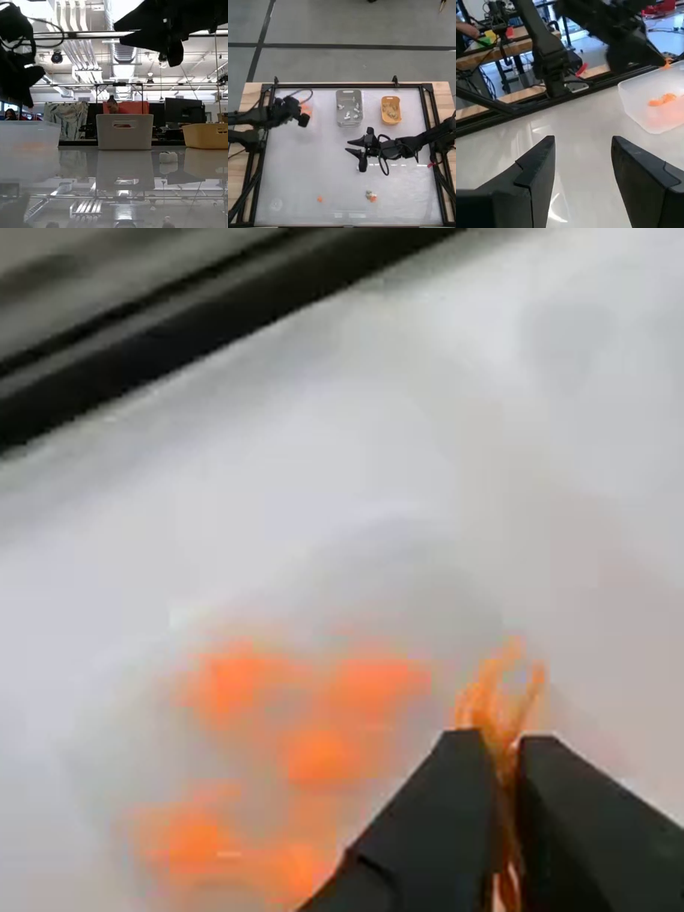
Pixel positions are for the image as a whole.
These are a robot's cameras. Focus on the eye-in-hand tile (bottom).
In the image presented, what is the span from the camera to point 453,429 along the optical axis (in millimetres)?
273

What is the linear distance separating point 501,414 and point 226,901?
15.0 centimetres

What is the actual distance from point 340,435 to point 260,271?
61 mm

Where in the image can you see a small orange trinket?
(495, 696)

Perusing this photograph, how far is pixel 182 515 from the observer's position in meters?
0.270

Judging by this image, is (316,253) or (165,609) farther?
(316,253)

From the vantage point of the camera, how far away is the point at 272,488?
27.0 centimetres

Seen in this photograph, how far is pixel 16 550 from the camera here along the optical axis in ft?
0.888

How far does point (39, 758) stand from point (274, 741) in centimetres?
5.8

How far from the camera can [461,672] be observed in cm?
23.5

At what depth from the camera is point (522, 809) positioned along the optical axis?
3.49 inches

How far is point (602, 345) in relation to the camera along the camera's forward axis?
0.281 m

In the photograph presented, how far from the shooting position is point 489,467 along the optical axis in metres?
0.265

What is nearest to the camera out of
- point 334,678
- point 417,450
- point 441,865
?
point 441,865

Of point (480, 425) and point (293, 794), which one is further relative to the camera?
point (480, 425)

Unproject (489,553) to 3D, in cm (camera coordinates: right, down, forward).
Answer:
(3.9, -0.4, 25.1)

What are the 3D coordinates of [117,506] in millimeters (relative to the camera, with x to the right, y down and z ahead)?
(-61, -17, 274)

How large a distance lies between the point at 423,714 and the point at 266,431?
0.098 metres
